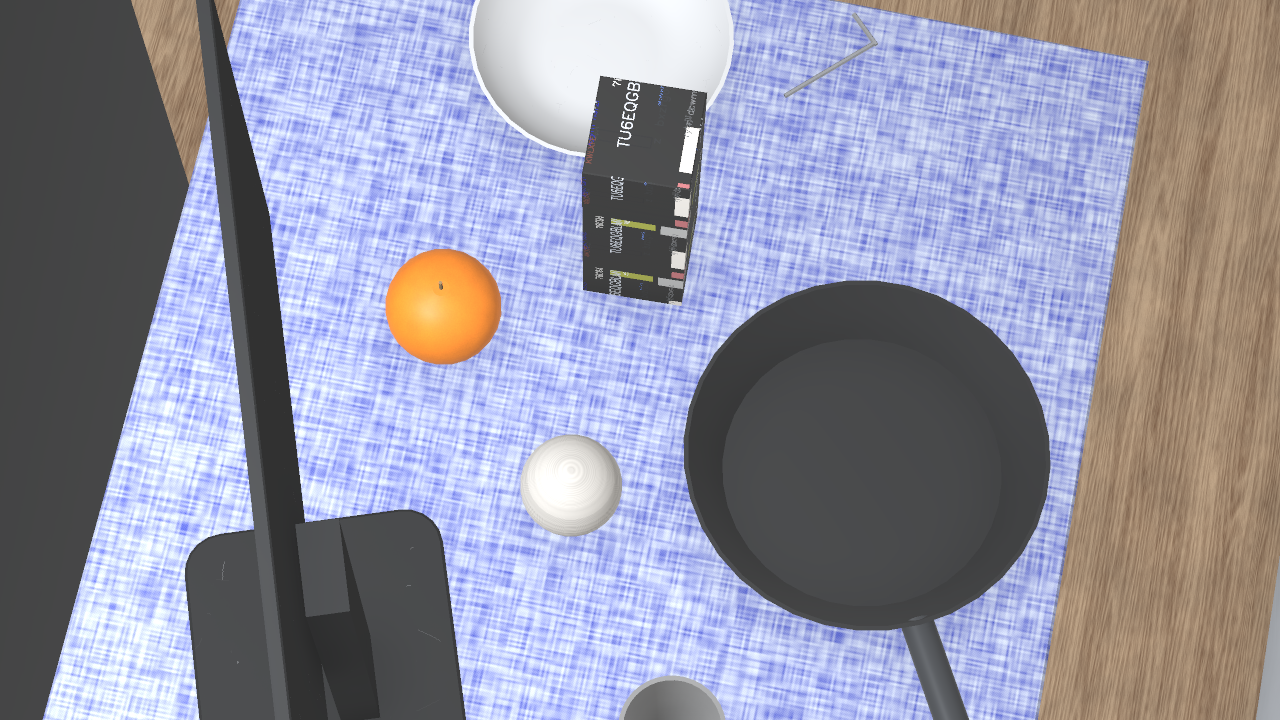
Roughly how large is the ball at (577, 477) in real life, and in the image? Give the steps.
Actual size ≈ 6.5 cm
Edge pixels: (535, 521), (606, 449)
Apparent size = sqrt((606 - 535)^2 + (521 - 449)^2) = 101 px
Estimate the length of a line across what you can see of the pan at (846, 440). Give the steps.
Actual size ≈ 23.9 cm
Edge pixels: (718, 349), (1014, 561)
Apparent size = sqrt((1014 - 718)^2 + (561 - 349)^2) = 364 px
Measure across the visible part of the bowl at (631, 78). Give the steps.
Actual size ≈ 17.0 cm
Edge pixels: (477, 78), (725, 78)
Apparent size = 725 - 477 = 248 px
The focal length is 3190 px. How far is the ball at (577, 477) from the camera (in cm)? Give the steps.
Depth = focal length * actual size / apparent size = 3190 * 6.5 / 101 = 205.3 cm
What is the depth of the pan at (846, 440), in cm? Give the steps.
Depth = focal length * actual size / apparent size = 3190 * 23.9 / 364 = 209.5 cm
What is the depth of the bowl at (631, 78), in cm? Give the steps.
Depth = focal length * actual size / apparent size = 3190 * 17.0 / 248 = 218.7 cm
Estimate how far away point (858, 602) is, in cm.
209.0
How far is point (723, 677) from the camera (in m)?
2.08
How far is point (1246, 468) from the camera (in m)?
2.84
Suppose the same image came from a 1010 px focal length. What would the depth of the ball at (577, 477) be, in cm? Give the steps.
Depth = focal length * actual size / apparent size = 1010 * 6.5 / 101 = 65.0 cm
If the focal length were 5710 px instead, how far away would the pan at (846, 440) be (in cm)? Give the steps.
Depth = focal length * actual size / apparent size = 5710 * 23.9 / 364 = 374.9 cm
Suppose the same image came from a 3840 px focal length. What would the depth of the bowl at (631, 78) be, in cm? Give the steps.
Depth = focal length * actual size / apparent size = 3840 * 17.0 / 248 = 263.2 cm
